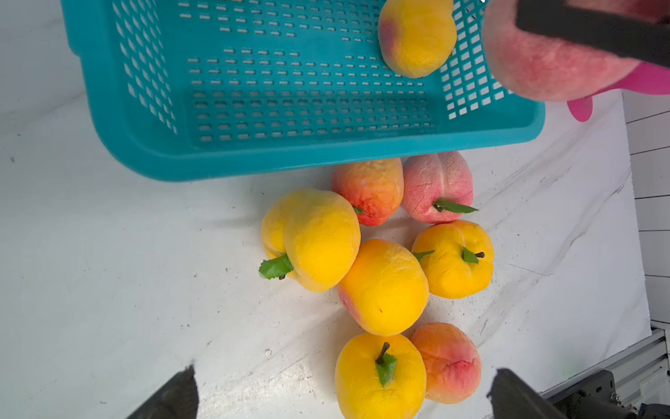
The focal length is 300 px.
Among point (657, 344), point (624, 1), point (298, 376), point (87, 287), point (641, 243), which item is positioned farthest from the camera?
point (641, 243)

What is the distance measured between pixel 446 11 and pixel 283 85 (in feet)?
0.540

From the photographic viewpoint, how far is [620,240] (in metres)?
0.519

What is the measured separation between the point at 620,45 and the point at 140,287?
297mm

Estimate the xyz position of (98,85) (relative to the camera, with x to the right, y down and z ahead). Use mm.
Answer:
(-111, -54, 142)

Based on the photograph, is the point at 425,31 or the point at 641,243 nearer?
the point at 425,31

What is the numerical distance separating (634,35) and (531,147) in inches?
15.14

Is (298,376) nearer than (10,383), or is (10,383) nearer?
(10,383)

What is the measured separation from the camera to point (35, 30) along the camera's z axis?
8.44 inches

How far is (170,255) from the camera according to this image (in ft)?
0.785

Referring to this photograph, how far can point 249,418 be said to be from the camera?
25.3 cm

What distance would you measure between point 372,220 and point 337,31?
19.0 cm

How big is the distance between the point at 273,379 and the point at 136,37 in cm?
26.1

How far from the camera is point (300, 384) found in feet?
0.898

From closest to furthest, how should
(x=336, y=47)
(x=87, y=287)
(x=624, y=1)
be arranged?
(x=624, y=1) → (x=87, y=287) → (x=336, y=47)

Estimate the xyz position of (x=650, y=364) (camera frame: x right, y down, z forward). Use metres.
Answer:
(0.556, 0.256, 0.528)

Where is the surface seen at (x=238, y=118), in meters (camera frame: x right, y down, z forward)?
(-0.085, -0.075, 0.267)

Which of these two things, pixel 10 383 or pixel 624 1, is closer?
pixel 624 1

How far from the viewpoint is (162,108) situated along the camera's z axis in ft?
0.686

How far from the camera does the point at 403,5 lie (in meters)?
0.283

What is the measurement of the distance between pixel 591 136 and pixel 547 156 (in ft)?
0.433

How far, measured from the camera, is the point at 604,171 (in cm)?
51.4

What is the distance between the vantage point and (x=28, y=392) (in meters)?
0.199
